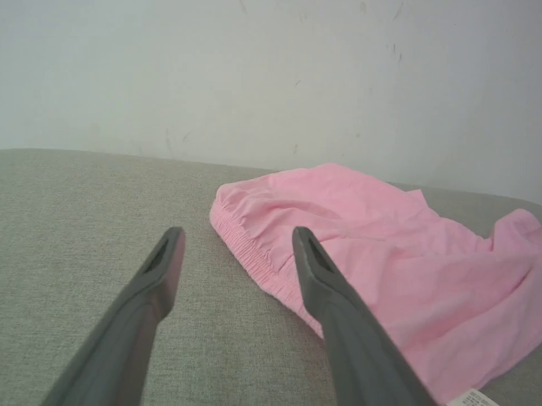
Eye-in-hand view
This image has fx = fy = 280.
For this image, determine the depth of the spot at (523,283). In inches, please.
10.0 in.
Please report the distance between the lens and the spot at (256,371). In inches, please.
6.9 in.
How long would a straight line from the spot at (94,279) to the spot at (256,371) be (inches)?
5.3 in.
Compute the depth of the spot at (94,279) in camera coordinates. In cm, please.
20.1 cm.
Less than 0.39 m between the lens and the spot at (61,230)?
Yes.
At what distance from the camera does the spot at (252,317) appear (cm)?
20.1 cm.
